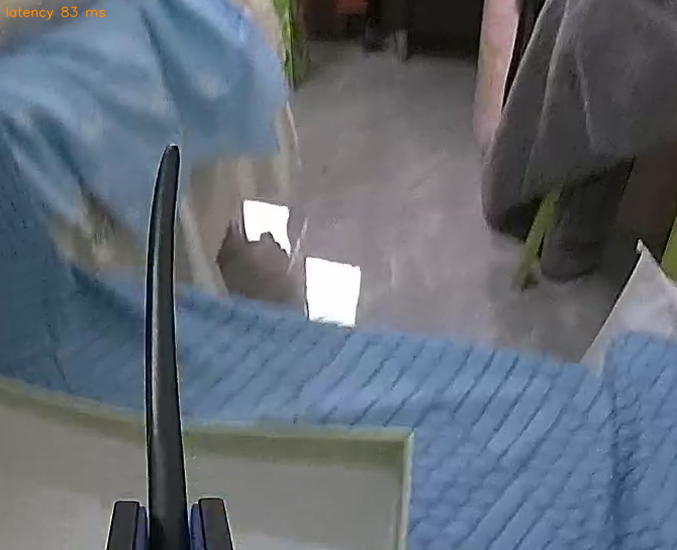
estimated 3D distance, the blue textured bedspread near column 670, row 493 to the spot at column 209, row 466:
249 mm
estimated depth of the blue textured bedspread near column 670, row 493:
289 mm
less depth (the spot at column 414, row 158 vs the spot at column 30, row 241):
the spot at column 30, row 241
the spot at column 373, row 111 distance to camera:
1393 mm
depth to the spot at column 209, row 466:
214 mm
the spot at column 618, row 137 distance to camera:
670 mm
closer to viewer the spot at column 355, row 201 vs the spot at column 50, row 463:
the spot at column 50, row 463
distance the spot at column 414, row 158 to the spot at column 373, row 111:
205 mm
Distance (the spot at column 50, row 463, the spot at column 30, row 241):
150 mm
